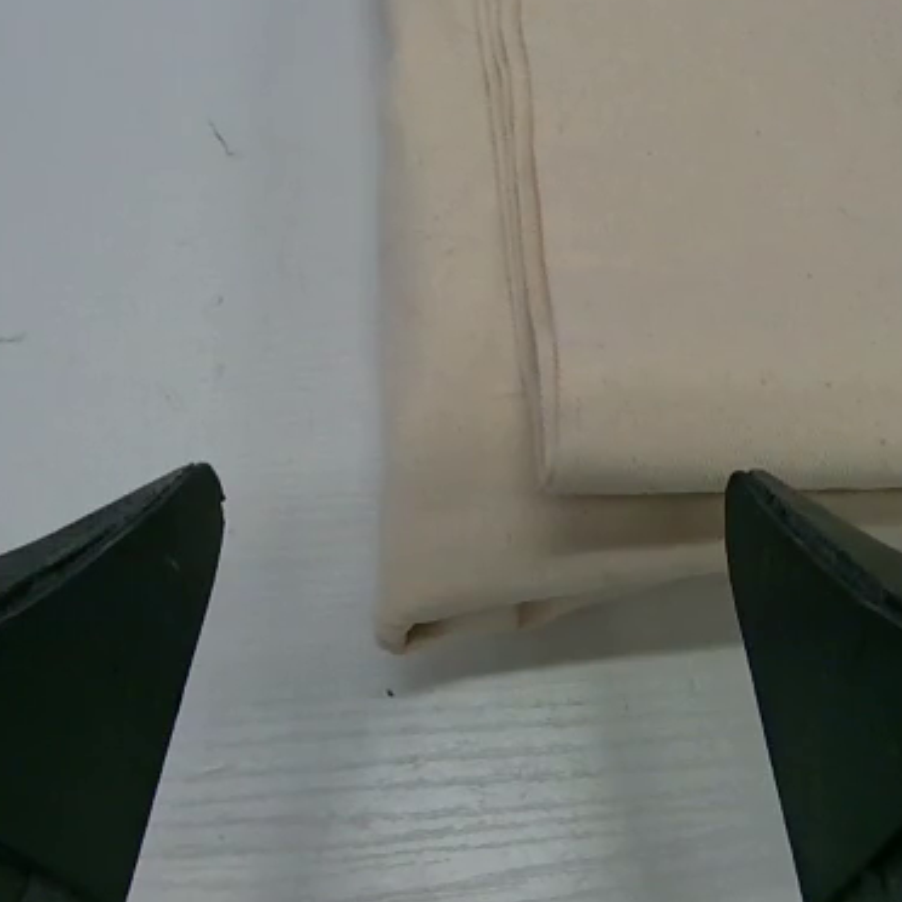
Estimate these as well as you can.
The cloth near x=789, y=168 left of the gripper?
no

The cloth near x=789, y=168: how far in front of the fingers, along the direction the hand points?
approximately 8.7 cm

